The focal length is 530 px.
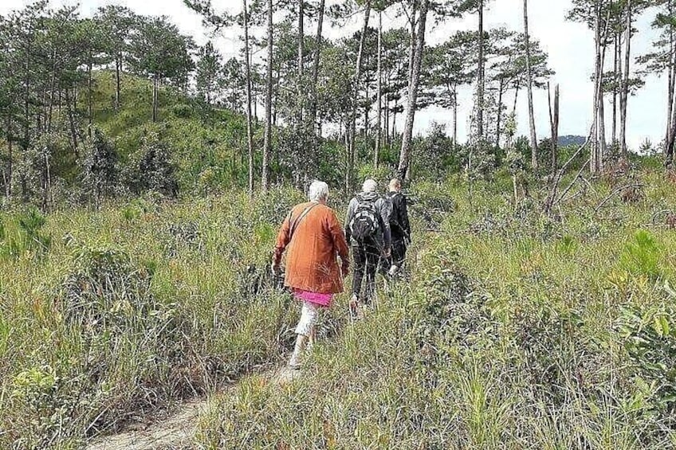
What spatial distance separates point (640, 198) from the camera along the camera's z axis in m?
11.3

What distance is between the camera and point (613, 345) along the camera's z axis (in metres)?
2.93

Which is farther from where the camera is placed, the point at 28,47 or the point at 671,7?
the point at 28,47

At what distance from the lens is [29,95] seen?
36438 millimetres

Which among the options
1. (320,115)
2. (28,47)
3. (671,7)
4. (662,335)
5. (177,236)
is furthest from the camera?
(28,47)

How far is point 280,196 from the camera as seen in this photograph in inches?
440

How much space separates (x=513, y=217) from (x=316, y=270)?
5.42 meters

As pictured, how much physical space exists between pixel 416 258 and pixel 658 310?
372 cm

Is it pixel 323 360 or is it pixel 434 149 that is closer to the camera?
pixel 323 360

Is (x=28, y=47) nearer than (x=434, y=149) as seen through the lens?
No

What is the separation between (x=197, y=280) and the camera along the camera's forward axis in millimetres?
5176

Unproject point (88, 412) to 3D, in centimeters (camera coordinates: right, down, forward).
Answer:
(-153, 116, 326)

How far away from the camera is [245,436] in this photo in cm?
289

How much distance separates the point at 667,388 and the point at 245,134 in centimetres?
3109

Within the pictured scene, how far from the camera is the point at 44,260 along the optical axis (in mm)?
6172

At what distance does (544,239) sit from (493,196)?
21.6ft

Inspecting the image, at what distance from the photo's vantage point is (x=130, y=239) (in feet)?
24.5

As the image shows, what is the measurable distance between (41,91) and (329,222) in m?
42.2

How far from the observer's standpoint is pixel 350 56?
77.7ft

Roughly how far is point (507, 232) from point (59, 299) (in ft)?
19.7

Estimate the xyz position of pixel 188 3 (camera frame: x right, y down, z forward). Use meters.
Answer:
(-5.27, -7.82, 18.72)

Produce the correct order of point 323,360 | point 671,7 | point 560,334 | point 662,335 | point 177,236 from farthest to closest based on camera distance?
point 671,7 → point 177,236 → point 323,360 → point 560,334 → point 662,335

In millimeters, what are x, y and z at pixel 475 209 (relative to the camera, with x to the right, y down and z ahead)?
(2916, -321, 11250)
